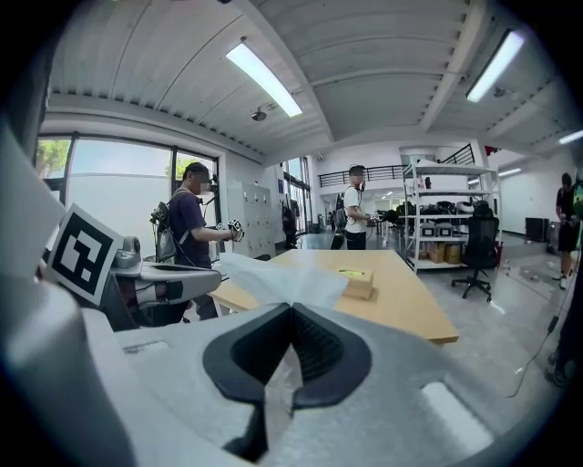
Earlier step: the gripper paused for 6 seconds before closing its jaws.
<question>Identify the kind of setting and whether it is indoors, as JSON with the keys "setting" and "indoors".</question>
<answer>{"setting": "workshop or lab space", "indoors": true}</answer>
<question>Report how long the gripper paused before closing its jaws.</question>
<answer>The gripper paused for 6 seconds before closing its jaws.</answer>
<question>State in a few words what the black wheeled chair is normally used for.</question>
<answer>Sitting at a desk.</answer>
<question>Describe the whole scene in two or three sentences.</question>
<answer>A gripper with dark jaws is in the foreground, holding a thin, translucent sheet near a light wooden table with a small box on it. Several people stand around a bright, spacious indoor room with large windows, metal shelving and long ceiling lights. At least two of the people are wearing backpacks.</answer>
<question>Point <383, 130> vs point <315, 188>: is the first one nearer the camera?</question>
<answer>Yes</answer>
<question>For this image, determine the depth of the box at pixel <356, 280>. Roughly is fine.</question>
<answer>Roughly 0.5 m</answer>
